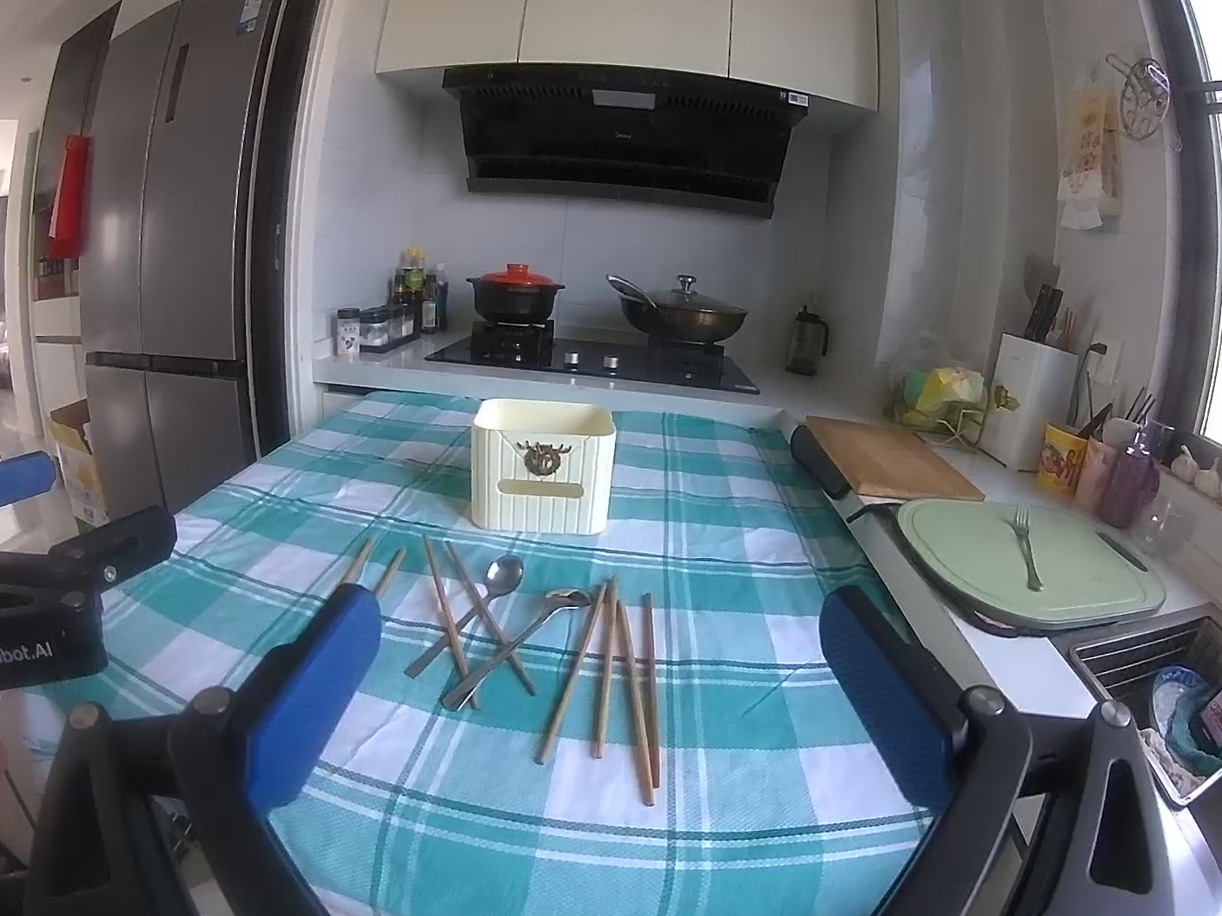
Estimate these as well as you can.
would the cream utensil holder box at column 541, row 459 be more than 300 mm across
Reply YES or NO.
NO.
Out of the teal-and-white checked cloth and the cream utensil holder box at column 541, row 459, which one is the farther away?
cream utensil holder box
